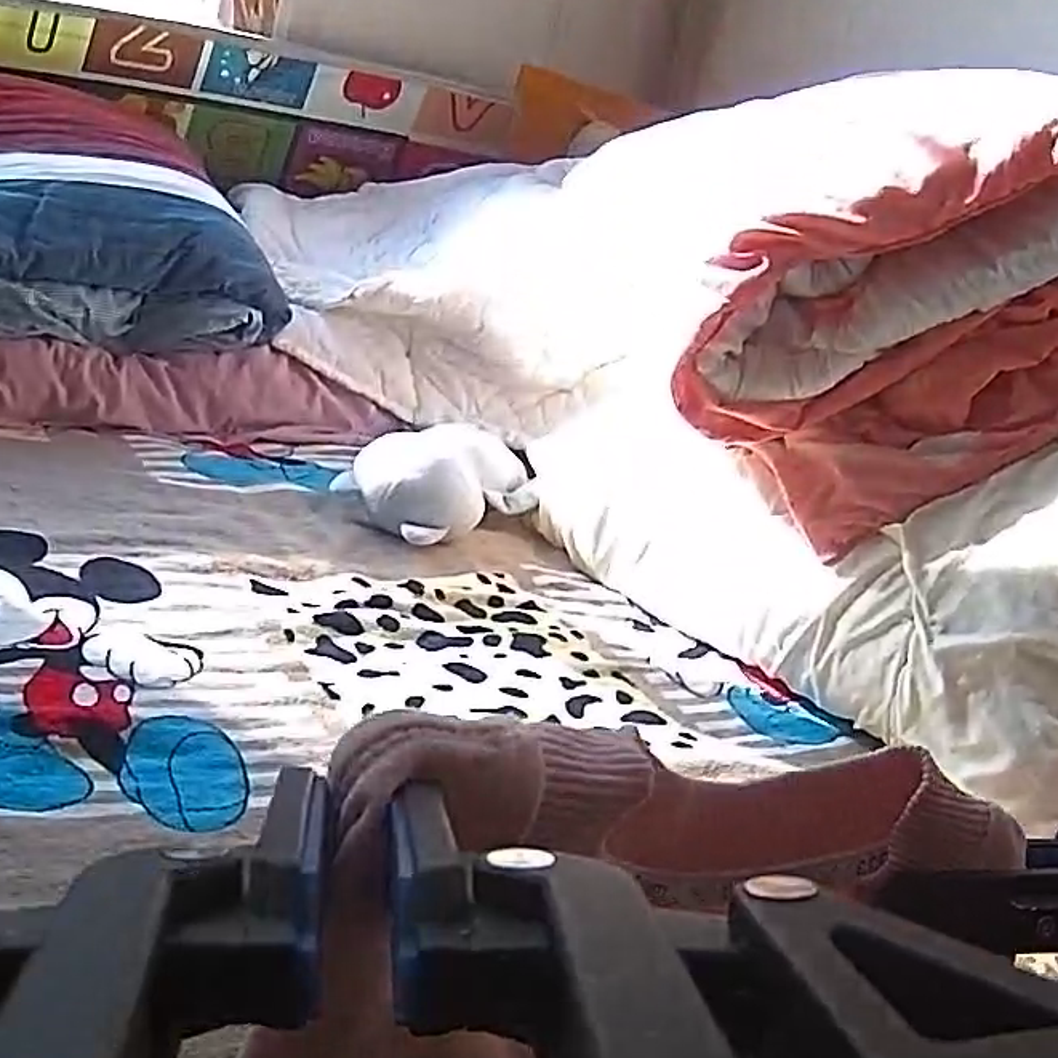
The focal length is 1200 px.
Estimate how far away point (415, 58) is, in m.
1.723
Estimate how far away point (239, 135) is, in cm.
162.4
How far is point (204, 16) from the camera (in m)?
1.579
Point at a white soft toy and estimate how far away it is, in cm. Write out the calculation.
Pixel: (432, 485)
Edge pixels: (419, 431), (451, 539)
Span in pixels = √((451 - 419)² + (539 - 431)²) = 113 px
Actual span ≈ 10.7 cm
Depth = focal length · actual span / span in pixels = 1200 · 10.7 / 113 = 113.6 cm
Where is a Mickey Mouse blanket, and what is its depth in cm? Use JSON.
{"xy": [29, 645], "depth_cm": 77.8}
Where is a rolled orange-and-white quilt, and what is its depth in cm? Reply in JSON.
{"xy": [961, 325], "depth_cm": 88.4}
